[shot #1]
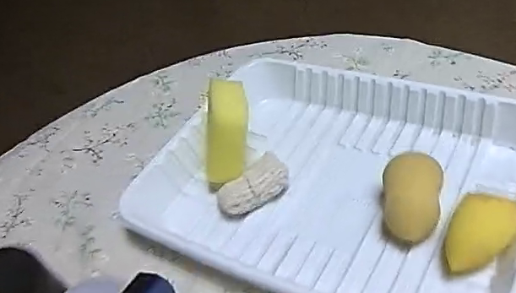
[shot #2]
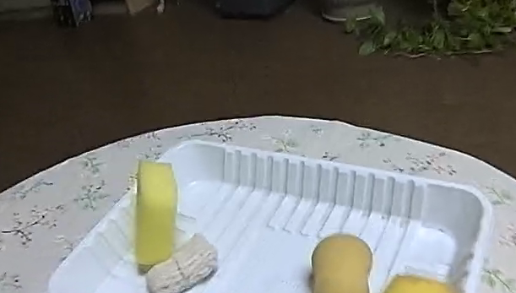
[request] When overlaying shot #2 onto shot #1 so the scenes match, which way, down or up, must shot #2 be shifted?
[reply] up
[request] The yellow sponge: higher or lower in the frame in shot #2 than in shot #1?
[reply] lower
